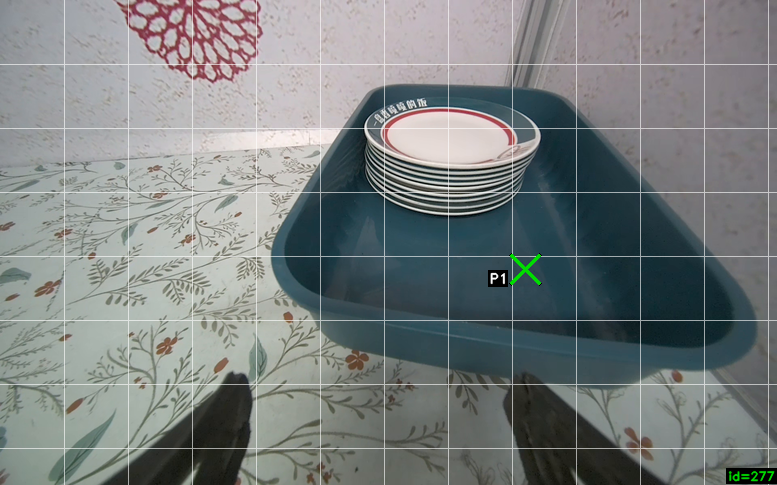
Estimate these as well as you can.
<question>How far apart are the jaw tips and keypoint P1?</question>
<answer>18.6 centimeters</answer>
